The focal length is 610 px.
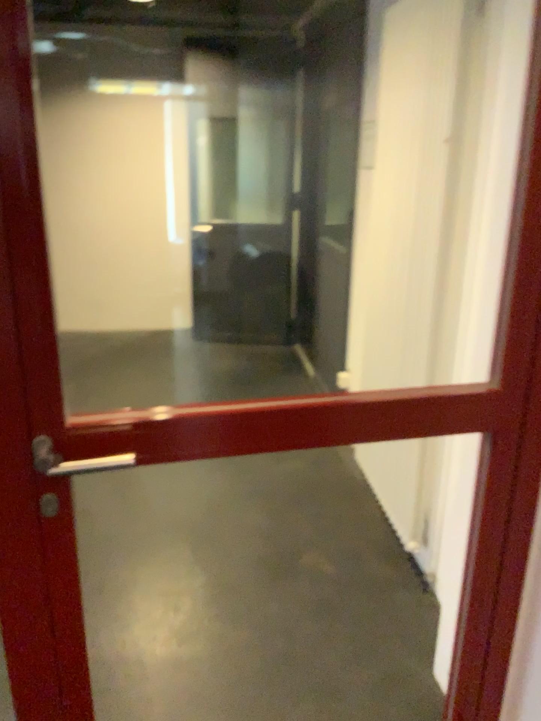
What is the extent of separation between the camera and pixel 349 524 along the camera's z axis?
8.95ft

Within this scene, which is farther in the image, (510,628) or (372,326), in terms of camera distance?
(372,326)

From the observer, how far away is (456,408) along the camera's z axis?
120 cm

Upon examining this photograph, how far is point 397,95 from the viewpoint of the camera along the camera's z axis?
217cm

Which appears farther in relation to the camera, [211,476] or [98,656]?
[211,476]

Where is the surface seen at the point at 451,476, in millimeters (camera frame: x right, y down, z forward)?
(605, 412, 2031)

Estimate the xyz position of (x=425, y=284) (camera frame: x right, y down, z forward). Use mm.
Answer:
(572, -250, 2229)

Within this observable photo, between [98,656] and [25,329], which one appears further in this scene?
[98,656]

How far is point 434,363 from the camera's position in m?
2.15

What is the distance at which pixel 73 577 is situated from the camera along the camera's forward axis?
118cm

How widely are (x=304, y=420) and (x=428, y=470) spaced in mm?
1250

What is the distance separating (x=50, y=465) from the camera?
107 centimetres

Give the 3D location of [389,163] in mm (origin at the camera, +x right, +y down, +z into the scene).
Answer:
(446, -706, 2270)

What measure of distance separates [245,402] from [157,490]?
2.02 meters

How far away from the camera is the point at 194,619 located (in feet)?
7.00

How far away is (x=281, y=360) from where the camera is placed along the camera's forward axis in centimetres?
487

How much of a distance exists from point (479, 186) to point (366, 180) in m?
0.62

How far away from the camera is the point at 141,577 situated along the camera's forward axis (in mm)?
2340

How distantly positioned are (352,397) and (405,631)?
52.0 inches

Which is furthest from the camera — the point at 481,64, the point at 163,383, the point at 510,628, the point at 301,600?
the point at 163,383

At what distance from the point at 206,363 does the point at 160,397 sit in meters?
0.89

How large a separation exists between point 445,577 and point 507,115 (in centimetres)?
138

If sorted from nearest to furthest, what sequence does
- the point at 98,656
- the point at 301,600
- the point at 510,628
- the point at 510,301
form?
the point at 510,301
the point at 510,628
the point at 98,656
the point at 301,600
